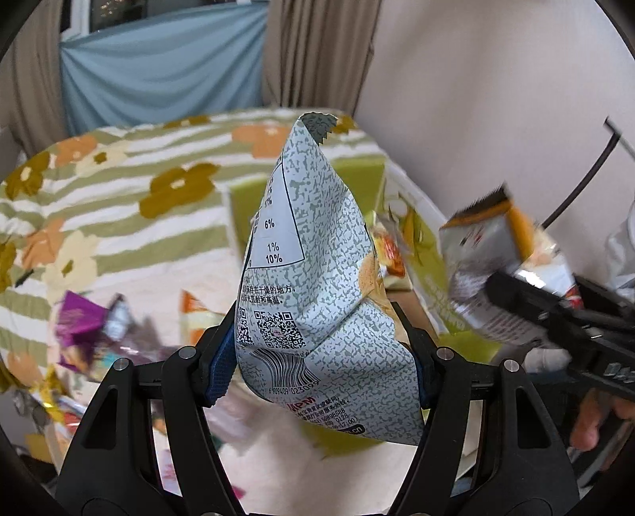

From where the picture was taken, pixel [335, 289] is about 72 millimeters away.
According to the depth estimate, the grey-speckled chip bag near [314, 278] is 70 millimeters from the camera.
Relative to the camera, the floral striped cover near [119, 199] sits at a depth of 597 millimeters.
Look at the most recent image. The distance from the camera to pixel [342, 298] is 71 millimeters.
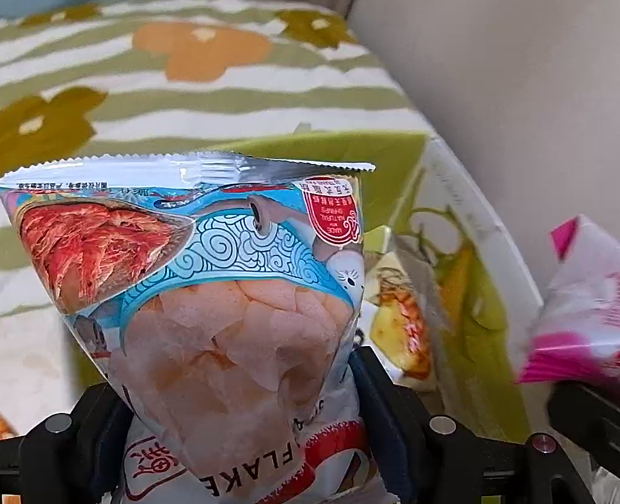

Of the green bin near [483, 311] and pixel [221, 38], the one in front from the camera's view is the green bin near [483, 311].
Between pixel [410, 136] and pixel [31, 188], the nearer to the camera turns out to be pixel [31, 188].
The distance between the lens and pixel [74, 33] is 605 millimeters.
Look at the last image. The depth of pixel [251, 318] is 79 millimeters.
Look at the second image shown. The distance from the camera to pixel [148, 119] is 570 millimeters.
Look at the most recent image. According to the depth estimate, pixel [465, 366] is 252 millimeters from the camera.
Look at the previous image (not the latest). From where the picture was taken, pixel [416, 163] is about 977 millimeters away.
